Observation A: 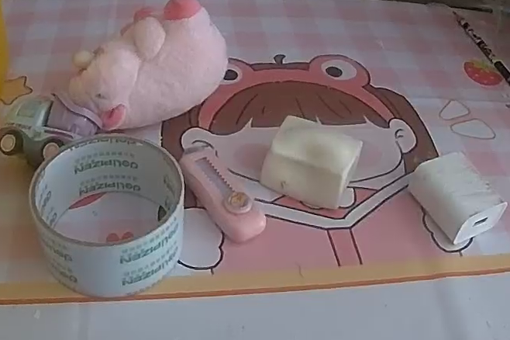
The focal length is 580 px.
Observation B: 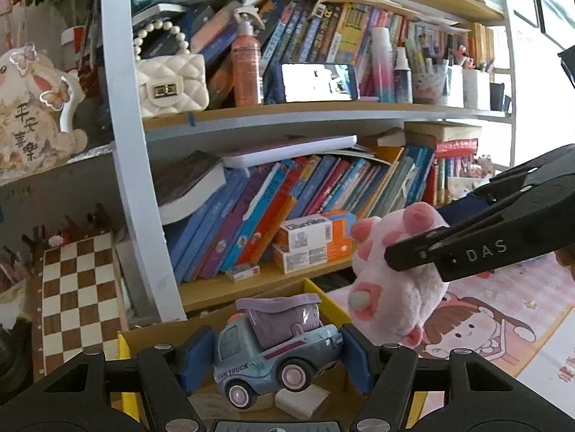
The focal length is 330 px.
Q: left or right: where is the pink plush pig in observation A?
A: left
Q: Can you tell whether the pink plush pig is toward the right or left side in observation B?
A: right
